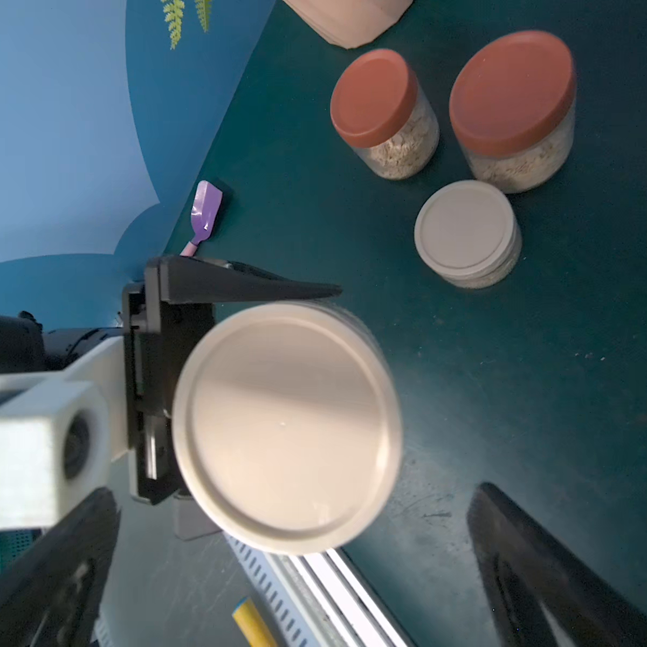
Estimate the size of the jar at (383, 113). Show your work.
Physical size ~ 12.4 cm
Opposite edges: (349, 66), (423, 166)
Size in pixels = sqrt((423 - 349)**2 + (166 - 66)**2) = 124 px
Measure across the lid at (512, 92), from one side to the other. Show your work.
Physical size ~ 8.1 cm
Opposite edges: (486, 46), (540, 140)
Size in pixels = sqrt((540 - 486)**2 + (140 - 46)**2) = 108 px
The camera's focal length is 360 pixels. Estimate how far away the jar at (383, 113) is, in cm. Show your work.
Depth = focal length * physical size / size in pixels = 360 * 12.4 / 124 = 36.0 cm
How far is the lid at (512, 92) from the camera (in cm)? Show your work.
Depth = focal length * physical size / size in pixels = 360 * 8.1 / 108 = 27.0 cm
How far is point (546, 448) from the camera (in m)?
0.318
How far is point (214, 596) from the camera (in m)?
0.516
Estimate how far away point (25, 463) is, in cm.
9.7
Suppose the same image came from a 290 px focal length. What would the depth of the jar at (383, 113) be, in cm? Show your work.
Depth = focal length * physical size / size in pixels = 290 * 12.4 / 124 = 29.0 cm
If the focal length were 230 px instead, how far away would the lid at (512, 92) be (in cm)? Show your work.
Depth = focal length * physical size / size in pixels = 230 * 8.1 / 108 = 17.2 cm
